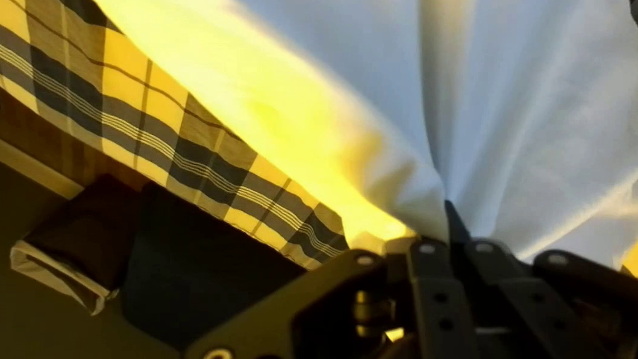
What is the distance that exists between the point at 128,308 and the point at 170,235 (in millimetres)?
728

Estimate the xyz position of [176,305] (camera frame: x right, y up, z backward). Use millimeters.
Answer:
(-605, -536, -1919)

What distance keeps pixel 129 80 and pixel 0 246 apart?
77.21 inches

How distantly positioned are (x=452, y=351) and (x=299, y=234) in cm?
93.1

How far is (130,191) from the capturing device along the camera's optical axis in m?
2.392

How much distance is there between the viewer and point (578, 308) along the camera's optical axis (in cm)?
10.7

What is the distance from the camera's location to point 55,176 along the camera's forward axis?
2.526m

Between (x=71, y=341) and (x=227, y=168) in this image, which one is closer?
(x=227, y=168)

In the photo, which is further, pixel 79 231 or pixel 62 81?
pixel 79 231

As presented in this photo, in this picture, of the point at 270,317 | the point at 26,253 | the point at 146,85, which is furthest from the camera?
the point at 26,253

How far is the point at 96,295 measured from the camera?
87.41 inches

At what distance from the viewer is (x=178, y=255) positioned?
1672 millimetres

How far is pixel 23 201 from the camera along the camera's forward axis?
2.433 m

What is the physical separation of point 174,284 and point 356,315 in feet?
5.921

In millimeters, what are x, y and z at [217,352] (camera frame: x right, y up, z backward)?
(-20, -34, -88)

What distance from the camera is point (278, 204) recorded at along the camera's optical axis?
951 mm

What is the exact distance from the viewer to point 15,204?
94.85 inches
